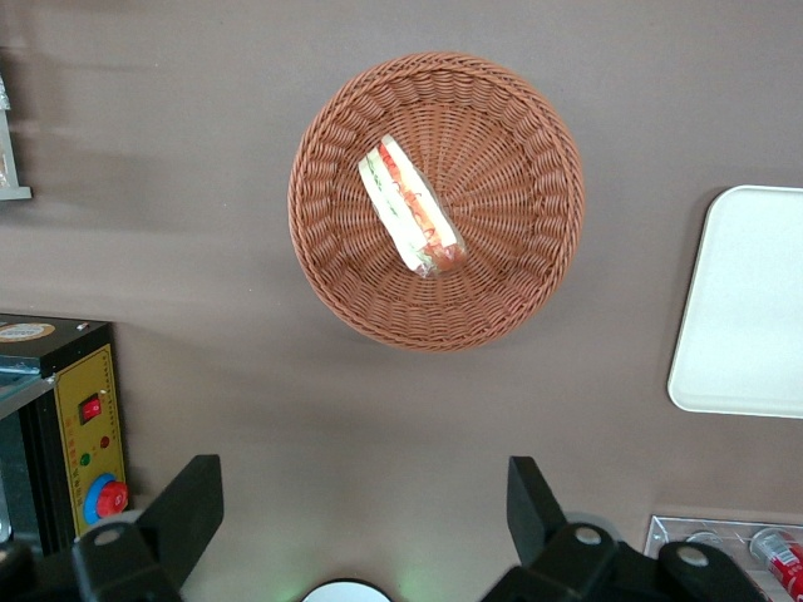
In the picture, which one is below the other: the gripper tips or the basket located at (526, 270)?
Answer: The gripper tips appear below the basket located at (526, 270) in the picture.
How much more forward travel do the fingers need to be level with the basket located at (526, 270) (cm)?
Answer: Looks like 36.8 cm.
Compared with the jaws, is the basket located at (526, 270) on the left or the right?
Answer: For the basket located at (526, 270), it's right.
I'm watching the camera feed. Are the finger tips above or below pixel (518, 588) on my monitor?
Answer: The finger tips appear above pixel (518, 588) in the picture.
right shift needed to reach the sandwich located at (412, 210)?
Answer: Yes
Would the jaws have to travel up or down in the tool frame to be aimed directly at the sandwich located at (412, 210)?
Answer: Move the gripper up.
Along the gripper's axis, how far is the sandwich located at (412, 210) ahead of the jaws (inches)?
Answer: 11.4 in.
